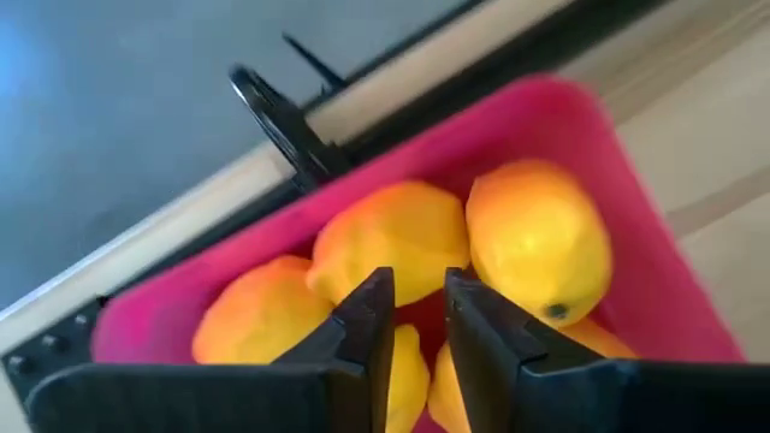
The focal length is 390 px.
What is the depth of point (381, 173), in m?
0.129
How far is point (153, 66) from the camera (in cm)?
109.9
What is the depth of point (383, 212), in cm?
13.5
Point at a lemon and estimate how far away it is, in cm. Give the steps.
Pixel: (537, 241)
Edge pixels: (502, 167), (575, 322)
Size in the image = √((575 - 502)² + (322 - 167)²) = 171 px
Physical size ≈ 5.8 cm
Distance = focal length × physical size / size in the image = 390 × 5.8 / 171 = 13.2 cm
